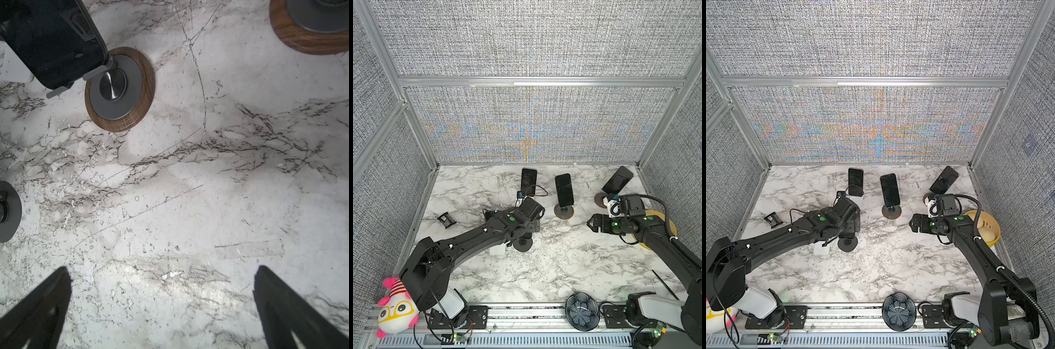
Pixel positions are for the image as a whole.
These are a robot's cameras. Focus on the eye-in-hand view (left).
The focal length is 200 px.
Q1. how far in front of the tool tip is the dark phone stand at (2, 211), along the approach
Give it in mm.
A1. 170 millimetres

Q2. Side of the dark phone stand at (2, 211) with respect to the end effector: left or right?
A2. left

